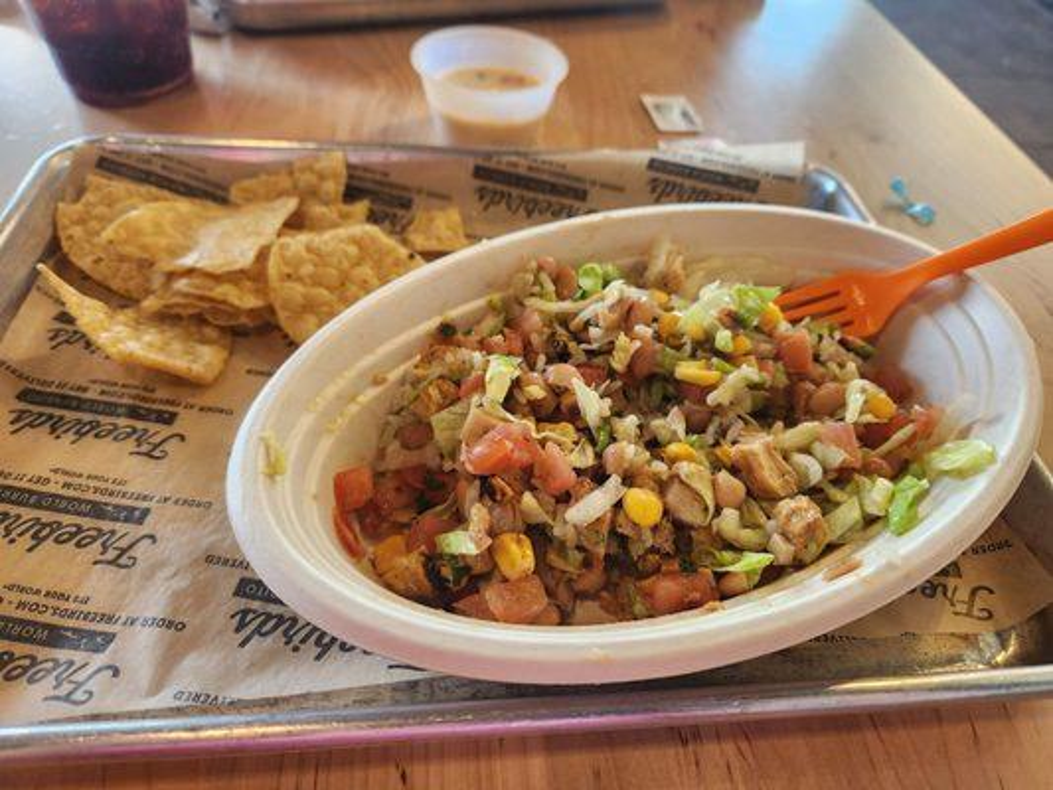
| the shredded lettuce at (959, 459) depth (from camera) | 30 centimetres |
| the grilled chicken piece at (763, 469) camera depth | 30 centimetres |
| range the tortilla chip at (198, 234) to the diced tomato at (678, 591) | 23 centimetres |
| depth excess of the tortilla chip at (198, 234) over the spot at (544, 384) | 8 centimetres |
| the clear plastic cup at (488, 56) vs the spot at (16, 413) nearer camera | the spot at (16, 413) |
